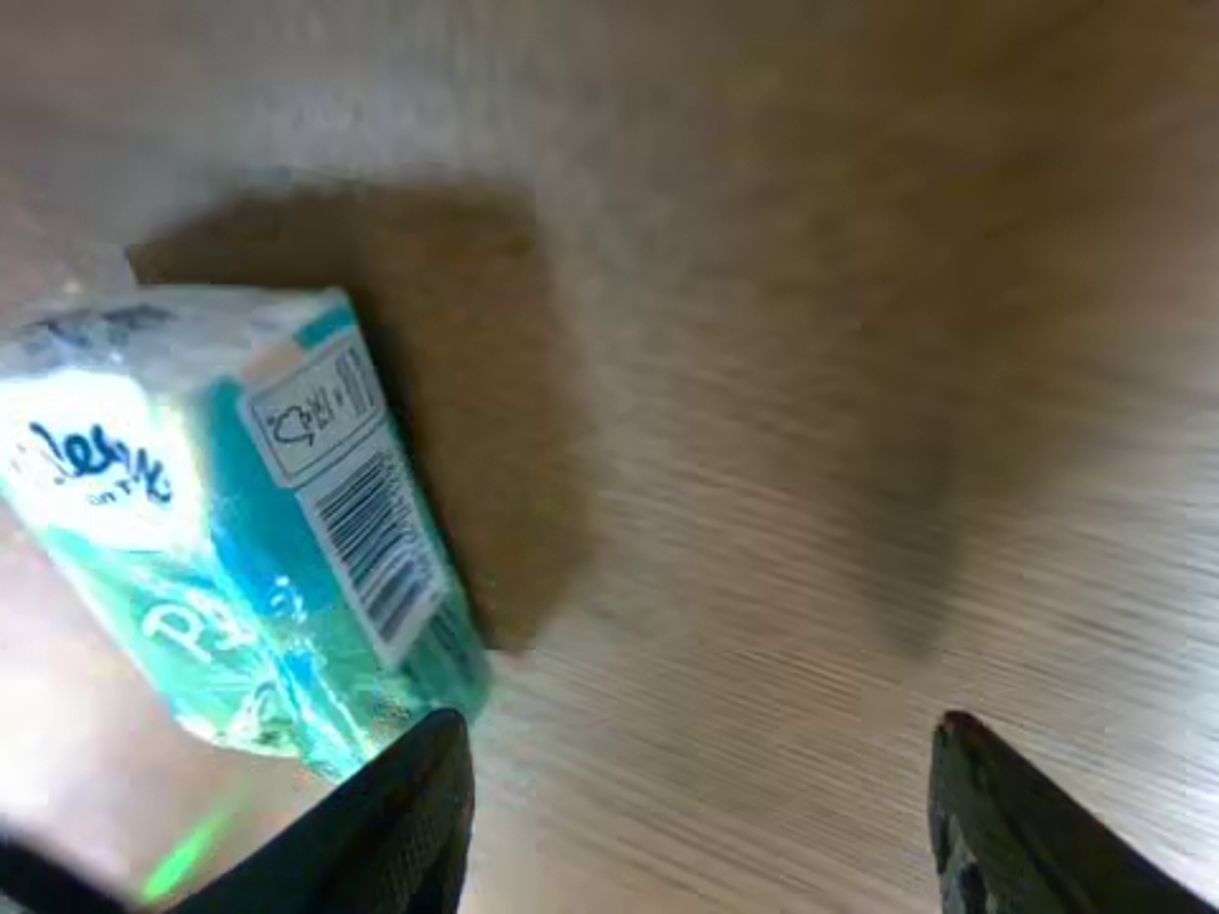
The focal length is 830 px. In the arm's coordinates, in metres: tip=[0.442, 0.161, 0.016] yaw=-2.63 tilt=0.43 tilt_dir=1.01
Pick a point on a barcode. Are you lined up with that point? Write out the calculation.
Barcode: at (384, 562)
Going straight down, the gripper lands at: (754, 619)
Error right in the image ≈ -0.050 m
Error up in the image ≈ 0.005 m
Image right, in the arm's axes = (cos(yaw), sin(yaw)) = (cos(-2.63), sin(-2.63)) = (-0.872, -0.490)
Image up, in the arm's axes = (-sin(yaw), cos(yaw)) = (0.490, -0.872)
Move = error right * image right + error up * image up = -0.050 * (-0.872, -0.490) + 0.005 * (0.490, -0.872) = (0.046, 0.020) m
Goal = tip + move = (0.442, 0.161) + (0.046, 0.020) = (0.488, 0.181) m
Distance to move = sqrt(0.046^2 + 0.020^2) = 0.050 m
Lined up (within 0.02 m)? 0.050 >= 0.02, so no
